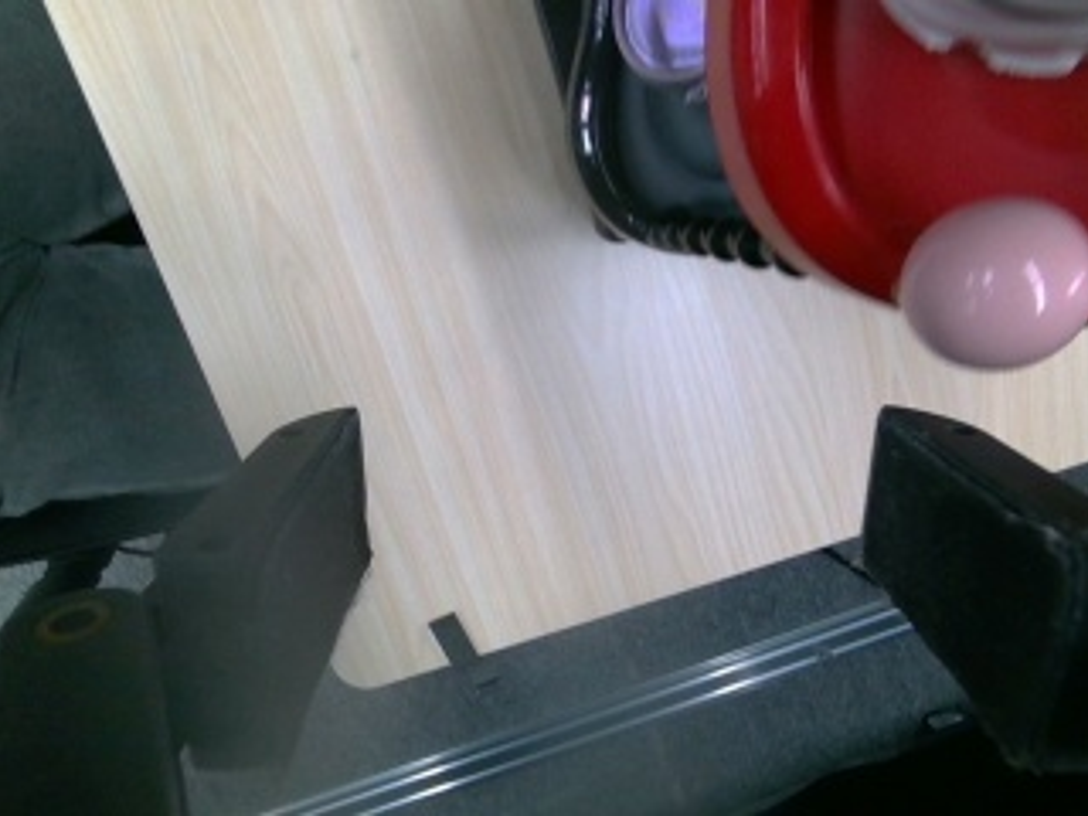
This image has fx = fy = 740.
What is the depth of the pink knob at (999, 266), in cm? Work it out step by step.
Real span ≈ 3.1 cm
Opposite edges: (999, 198), (999, 368)
Span in the image = 368 − 198 = 170 px
Depth = focal length × real span ÷ span in the image = 740 × 3.1 ÷ 170 = 13.5 cm
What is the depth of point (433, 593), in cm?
51.2
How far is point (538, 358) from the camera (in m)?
0.474
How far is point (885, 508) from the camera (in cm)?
9.7
